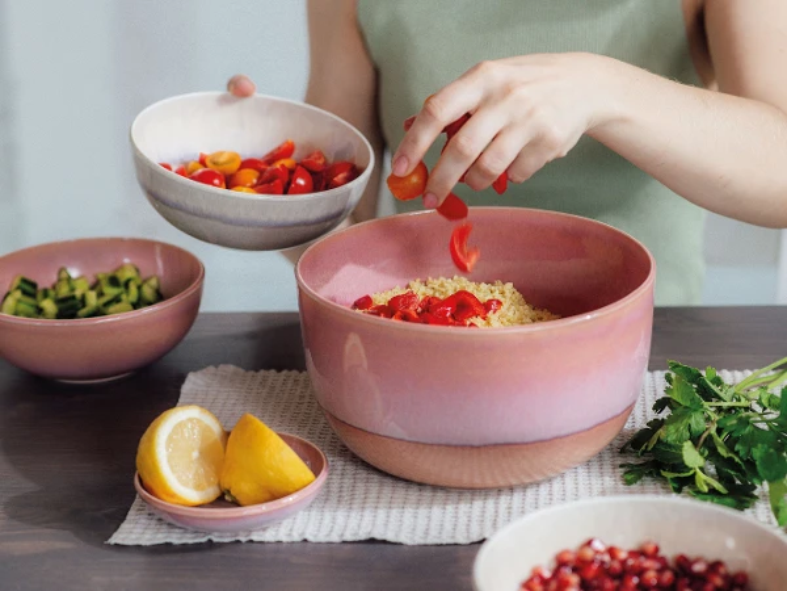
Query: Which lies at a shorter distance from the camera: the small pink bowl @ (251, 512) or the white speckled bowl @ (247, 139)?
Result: Pretty sure it's the small pink bowl.
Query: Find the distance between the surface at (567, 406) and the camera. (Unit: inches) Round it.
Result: Roughly 34 in from the viewpoint.
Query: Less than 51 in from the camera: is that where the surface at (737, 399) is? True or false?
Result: true
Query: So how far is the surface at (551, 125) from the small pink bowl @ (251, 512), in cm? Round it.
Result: Best guess: 30 cm.
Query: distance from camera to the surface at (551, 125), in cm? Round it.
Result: 91 cm or so.
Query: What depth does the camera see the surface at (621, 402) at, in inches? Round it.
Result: It's 35 in away.
